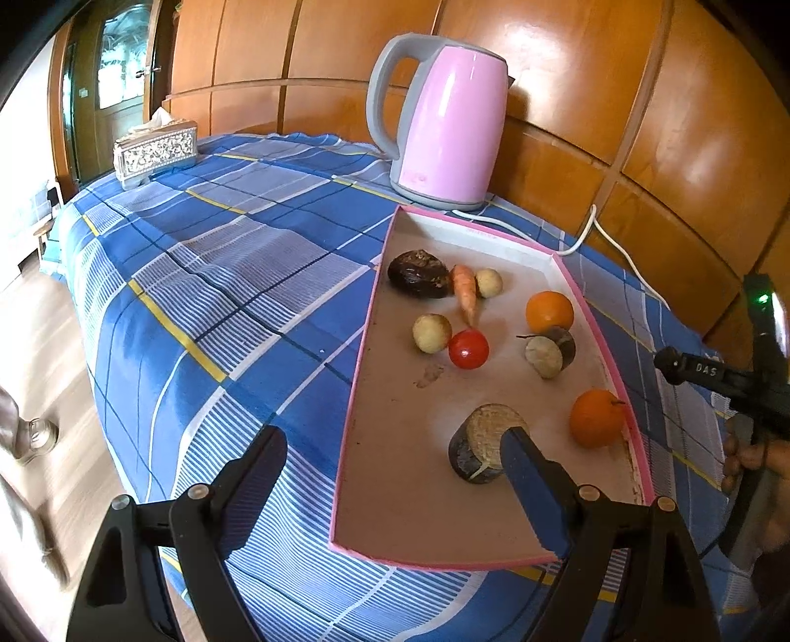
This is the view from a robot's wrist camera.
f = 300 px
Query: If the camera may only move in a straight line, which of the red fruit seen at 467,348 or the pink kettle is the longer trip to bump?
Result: The pink kettle.
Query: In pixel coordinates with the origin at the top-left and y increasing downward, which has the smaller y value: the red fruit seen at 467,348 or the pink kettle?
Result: The pink kettle.
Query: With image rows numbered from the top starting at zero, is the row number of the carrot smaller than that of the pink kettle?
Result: No.
